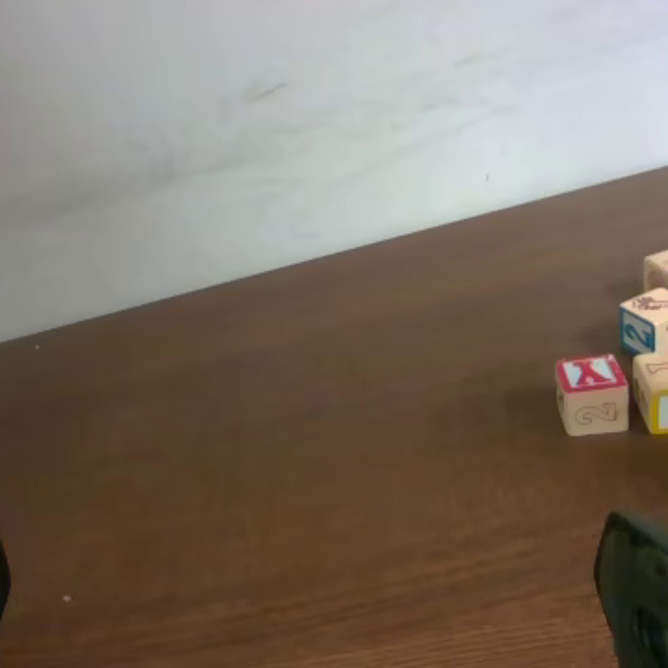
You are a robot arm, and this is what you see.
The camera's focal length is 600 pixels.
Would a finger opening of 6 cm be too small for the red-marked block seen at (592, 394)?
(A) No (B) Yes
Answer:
A
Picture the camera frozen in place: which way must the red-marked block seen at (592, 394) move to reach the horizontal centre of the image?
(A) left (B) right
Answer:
A
